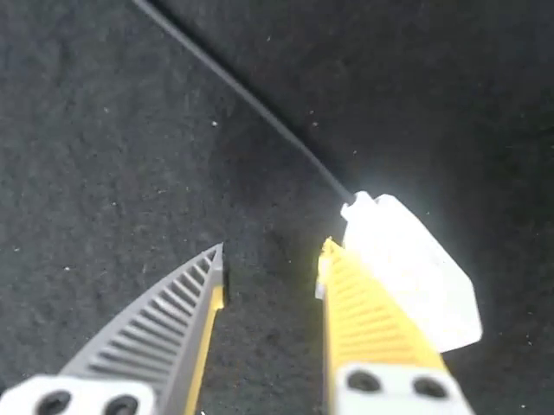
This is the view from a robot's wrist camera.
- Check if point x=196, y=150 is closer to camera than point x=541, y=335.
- yes
